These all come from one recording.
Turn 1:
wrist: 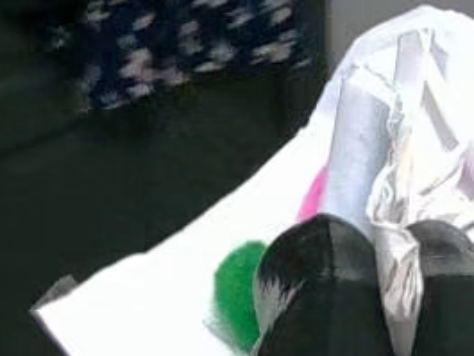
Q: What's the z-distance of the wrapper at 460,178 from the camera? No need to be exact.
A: 11 centimeters.
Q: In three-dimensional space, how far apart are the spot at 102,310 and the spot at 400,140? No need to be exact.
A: 6 centimeters.
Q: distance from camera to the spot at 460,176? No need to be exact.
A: 11 centimeters.
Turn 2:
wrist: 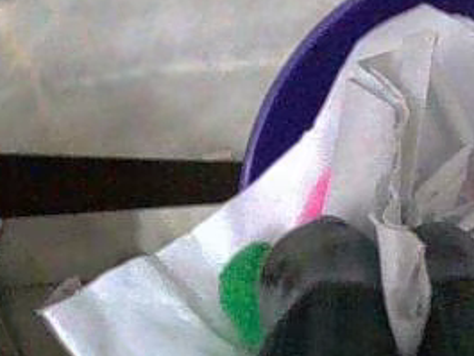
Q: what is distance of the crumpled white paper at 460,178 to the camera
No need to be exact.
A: 11 centimeters.
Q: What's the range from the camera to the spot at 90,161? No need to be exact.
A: 50 centimeters.
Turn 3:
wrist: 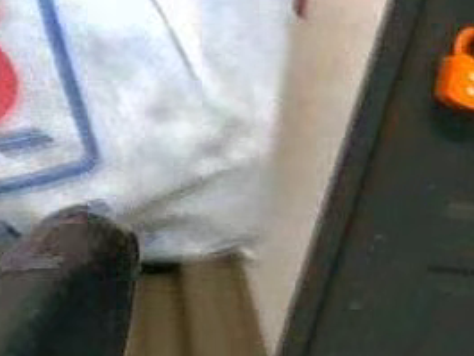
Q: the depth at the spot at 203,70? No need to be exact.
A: 34 centimeters.
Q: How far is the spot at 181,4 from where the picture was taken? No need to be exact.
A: 34 centimeters.
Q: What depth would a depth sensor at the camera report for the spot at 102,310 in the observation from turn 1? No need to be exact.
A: 13 centimeters.
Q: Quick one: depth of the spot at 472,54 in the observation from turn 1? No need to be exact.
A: 13 centimeters.
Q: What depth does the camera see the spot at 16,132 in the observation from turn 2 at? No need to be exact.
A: 90 centimeters.
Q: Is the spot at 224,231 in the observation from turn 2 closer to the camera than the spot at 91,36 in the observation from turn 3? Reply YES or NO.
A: YES.
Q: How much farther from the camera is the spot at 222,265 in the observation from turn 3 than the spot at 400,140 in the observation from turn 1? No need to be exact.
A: 24 centimeters.
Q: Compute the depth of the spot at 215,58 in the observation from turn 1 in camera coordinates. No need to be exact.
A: 105 centimeters.
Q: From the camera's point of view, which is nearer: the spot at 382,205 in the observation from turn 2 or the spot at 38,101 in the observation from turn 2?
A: The spot at 382,205 in the observation from turn 2.
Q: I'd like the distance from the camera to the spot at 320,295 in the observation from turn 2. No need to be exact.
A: 7 centimeters.
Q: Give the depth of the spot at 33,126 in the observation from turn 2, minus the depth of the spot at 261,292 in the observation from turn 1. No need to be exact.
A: 79 centimeters.
